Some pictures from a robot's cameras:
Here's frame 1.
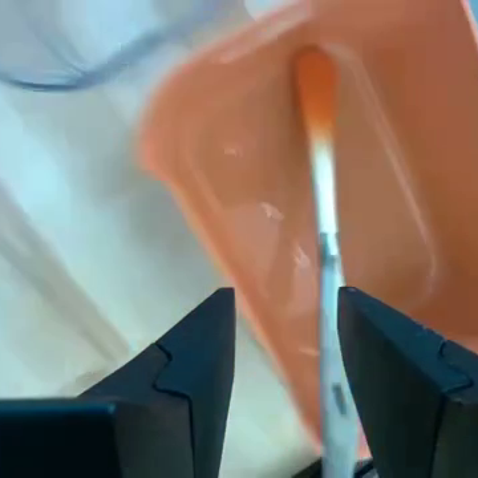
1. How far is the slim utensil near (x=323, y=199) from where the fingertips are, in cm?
12.1 cm
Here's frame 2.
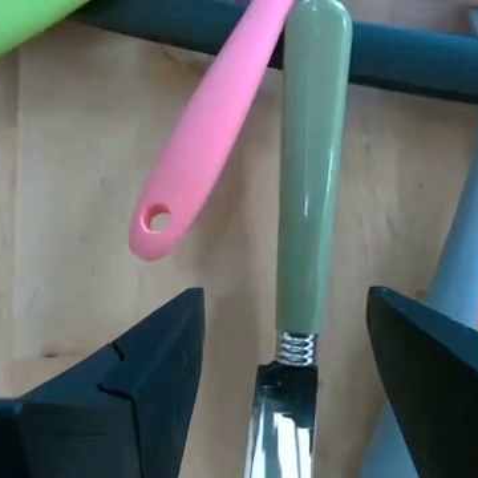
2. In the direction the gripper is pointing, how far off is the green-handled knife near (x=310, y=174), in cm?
2.4 cm
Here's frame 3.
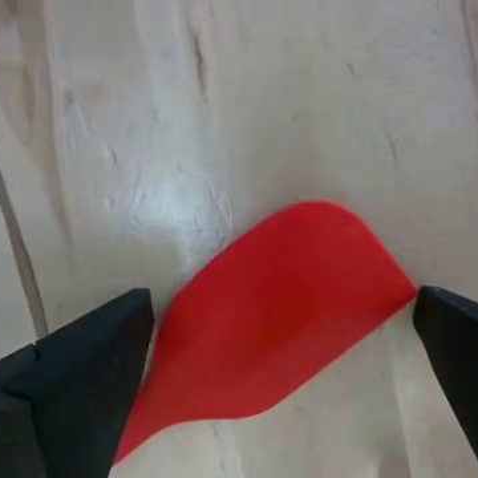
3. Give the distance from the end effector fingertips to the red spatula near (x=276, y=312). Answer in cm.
2.4 cm
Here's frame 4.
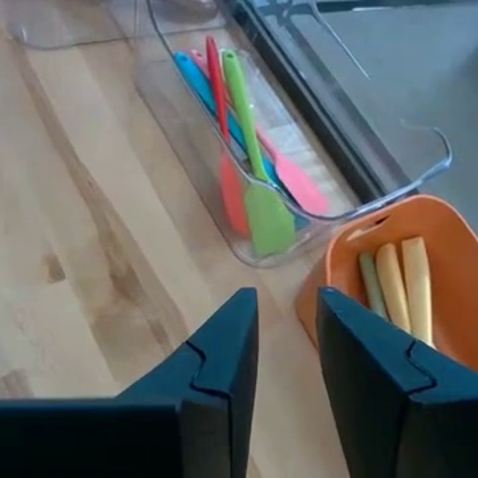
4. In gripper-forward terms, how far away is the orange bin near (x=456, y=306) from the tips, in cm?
22.5 cm
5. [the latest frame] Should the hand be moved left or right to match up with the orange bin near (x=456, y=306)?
Right
